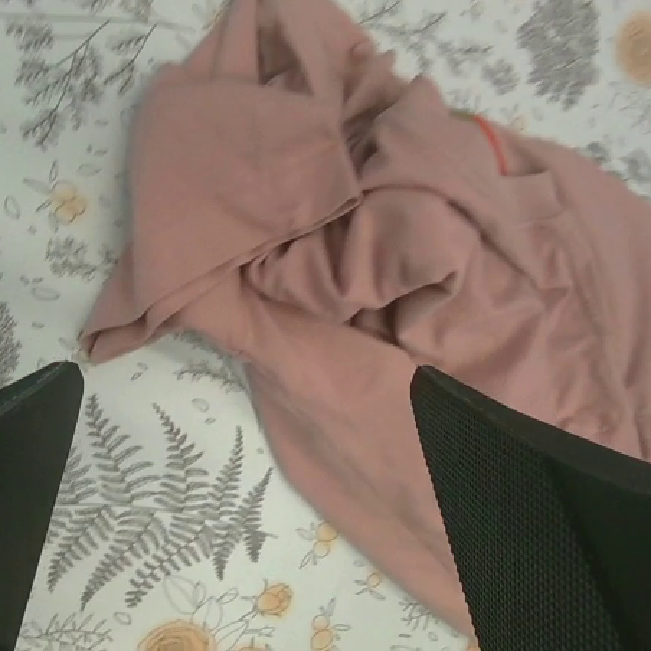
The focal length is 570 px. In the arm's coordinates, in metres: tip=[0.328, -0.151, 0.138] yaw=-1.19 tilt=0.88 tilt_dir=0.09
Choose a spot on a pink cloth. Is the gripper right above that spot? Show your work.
Pink cloth: pixel (330, 225)
Going straight down, the gripper lands at: (160, 338)
Error right in the image: about 0.064 m
Error up in the image: about 0.050 m
Image right, in the arm's axes = (cos(yaw), sin(yaw)) = (cos(-1.19), sin(-1.19)) = (0.372, -0.928)
Image up, in the arm's axes = (-sin(yaw), cos(yaw)) = (0.928, 0.372)
Move = error right * image right + error up * image up = 0.064 * (0.372, -0.928) + 0.050 * (0.928, 0.372) = (0.070, -0.041) m
Goal = tip + move = (0.328, -0.151) + (0.070, -0.041) = (0.398, -0.192) m
Length of the move = sqrt(0.070^2 + (-0.041)^2) = 0.081 m
Lined up (within 0.02 m)? 0.081 >= 0.02, so no
